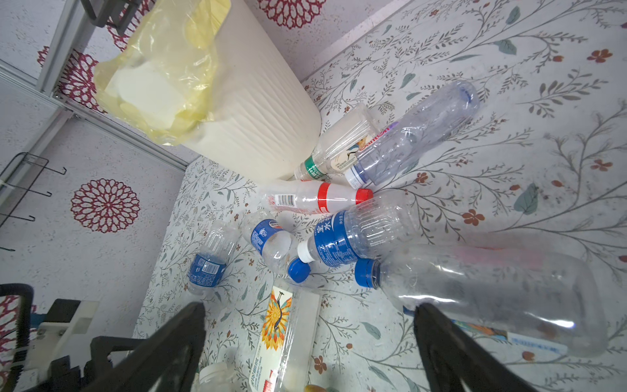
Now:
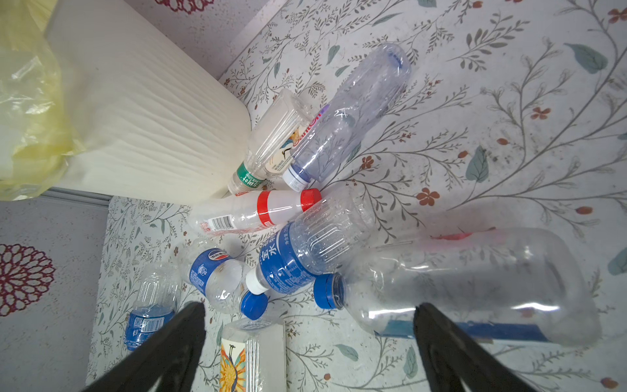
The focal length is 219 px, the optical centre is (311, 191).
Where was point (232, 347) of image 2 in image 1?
[281, 294]
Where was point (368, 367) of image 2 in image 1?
[388, 347]
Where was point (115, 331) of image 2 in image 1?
[173, 269]
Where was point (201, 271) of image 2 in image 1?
[262, 233]
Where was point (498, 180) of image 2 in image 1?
[544, 216]
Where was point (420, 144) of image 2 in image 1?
[475, 171]
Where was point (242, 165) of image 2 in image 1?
[310, 158]
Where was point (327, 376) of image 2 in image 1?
[349, 346]
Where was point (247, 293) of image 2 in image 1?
[295, 259]
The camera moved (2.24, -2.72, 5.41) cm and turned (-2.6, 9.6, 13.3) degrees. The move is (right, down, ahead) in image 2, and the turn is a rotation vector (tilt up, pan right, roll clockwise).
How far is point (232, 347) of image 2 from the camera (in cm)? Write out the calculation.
Match in image 1: (281, 294)
Lens distortion: small, but non-square pixels can throw off triangulation
Depth ≈ 22.1 cm
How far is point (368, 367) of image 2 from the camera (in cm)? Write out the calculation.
Match in image 1: (388, 347)
Lens distortion: small, but non-square pixels can throw off triangulation
Depth ≈ 21.1 cm
